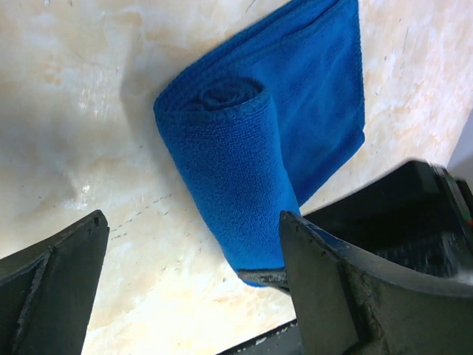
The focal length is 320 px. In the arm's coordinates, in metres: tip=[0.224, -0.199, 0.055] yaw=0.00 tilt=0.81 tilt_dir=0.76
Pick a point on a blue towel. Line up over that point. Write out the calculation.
Blue towel: pixel (259, 112)
Where the gripper would land: (143, 188)
Gap right in the image ~ 0.039 m
Gap up in the image ~ 0.046 m
Image right, in the arm's axes = (cos(yaw), sin(yaw)) = (cos(0.00), sin(0.00)) = (1.000, 0.000)
Image up, in the arm's axes = (-sin(yaw), cos(yaw)) = (0.000, 1.000)
Move = gap right * image right + gap up * image up = 0.039 * (1.000, 0.000) + 0.046 * (0.000, 1.000) = (0.039, 0.046) m
New position = tip + move = (0.224, -0.199) + (0.039, 0.046) = (0.263, -0.153) m
Distance to move = sqrt(0.039**2 + 0.046**2) = 0.060 m
Lined up already (within 0.02 m)? 0.060 >= 0.02, so no
